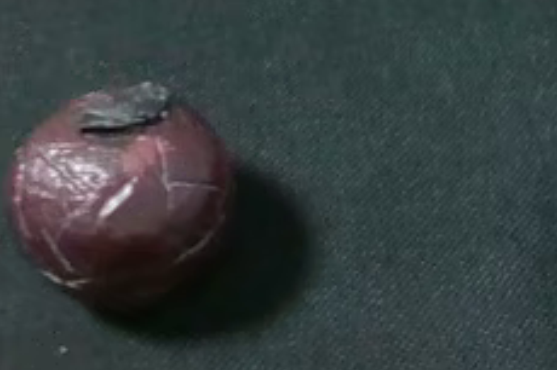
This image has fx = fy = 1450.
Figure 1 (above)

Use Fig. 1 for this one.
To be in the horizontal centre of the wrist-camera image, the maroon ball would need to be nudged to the right.
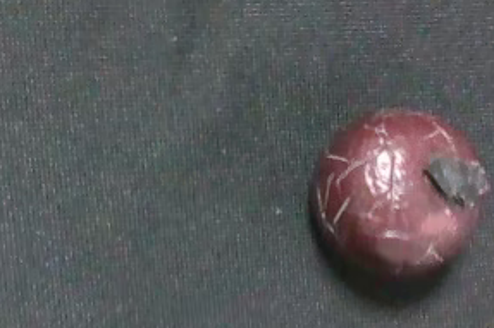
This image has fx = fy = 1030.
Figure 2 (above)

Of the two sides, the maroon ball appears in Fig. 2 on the right.
